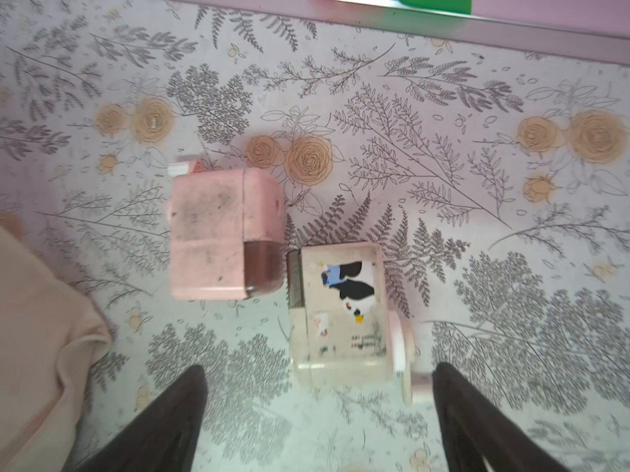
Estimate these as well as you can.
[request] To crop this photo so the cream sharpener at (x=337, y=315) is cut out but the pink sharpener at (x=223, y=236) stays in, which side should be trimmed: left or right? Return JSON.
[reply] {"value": "right"}
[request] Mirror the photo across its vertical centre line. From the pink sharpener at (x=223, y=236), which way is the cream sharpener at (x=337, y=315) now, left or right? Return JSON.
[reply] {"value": "left"}
